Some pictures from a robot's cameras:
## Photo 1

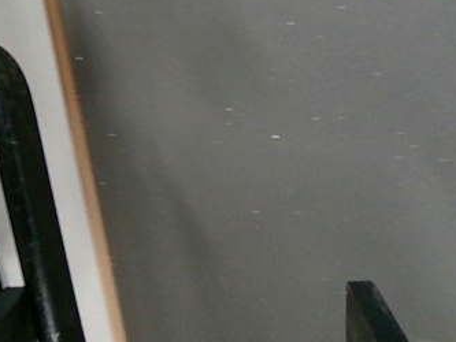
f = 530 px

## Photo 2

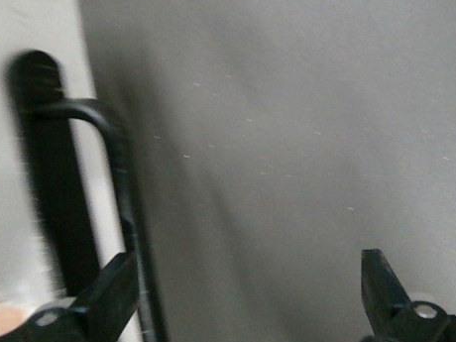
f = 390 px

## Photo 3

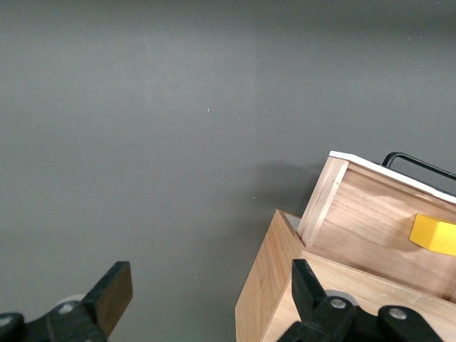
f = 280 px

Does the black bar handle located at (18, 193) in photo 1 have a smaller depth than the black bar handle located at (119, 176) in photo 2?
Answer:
yes
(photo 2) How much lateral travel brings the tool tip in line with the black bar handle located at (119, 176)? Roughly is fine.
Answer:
left by 53 millimetres
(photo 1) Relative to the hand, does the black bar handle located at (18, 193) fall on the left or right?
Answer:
left
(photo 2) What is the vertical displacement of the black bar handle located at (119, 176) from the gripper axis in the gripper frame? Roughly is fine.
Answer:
up by 44 millimetres
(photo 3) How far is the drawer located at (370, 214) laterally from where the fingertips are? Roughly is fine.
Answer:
right by 246 millimetres
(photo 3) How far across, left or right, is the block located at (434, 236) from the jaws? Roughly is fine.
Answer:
right by 324 millimetres
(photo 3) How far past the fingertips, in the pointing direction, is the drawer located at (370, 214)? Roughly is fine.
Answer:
roughly 299 millimetres
